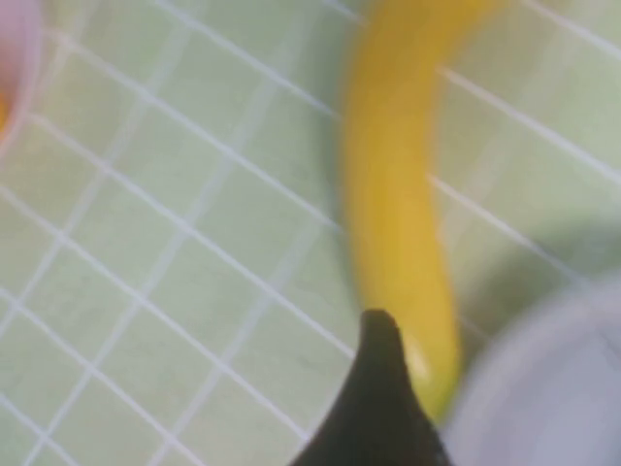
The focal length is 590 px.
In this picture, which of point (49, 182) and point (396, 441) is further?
point (49, 182)

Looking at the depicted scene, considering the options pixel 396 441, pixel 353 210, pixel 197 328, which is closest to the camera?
pixel 396 441

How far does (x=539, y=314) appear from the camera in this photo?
235 millimetres

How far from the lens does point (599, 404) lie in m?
0.240

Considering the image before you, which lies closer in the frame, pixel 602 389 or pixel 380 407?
pixel 380 407

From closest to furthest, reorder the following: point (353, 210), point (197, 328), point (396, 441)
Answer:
point (396, 441), point (353, 210), point (197, 328)

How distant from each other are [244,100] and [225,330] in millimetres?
104

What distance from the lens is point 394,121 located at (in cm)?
23.4

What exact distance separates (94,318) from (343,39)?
17.2cm

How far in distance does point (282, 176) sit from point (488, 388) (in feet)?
0.411

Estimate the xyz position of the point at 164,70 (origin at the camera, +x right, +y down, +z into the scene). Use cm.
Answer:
(-6.6, -8.0, 27.2)

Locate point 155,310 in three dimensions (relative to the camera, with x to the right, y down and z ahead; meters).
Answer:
(-0.071, 0.030, 0.274)

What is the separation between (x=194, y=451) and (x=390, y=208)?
0.466 ft

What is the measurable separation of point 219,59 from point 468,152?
0.117 meters

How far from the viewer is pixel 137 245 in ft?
0.906

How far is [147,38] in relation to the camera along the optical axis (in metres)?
0.273

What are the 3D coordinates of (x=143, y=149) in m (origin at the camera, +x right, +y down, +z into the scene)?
(-0.077, -0.045, 0.275)

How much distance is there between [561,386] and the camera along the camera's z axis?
243 millimetres

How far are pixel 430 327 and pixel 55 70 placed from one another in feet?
0.694

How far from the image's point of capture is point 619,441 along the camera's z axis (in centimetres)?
23.8

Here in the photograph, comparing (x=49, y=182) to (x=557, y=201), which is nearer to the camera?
(x=557, y=201)

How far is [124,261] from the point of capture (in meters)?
0.278

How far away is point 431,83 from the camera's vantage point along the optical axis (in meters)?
0.239
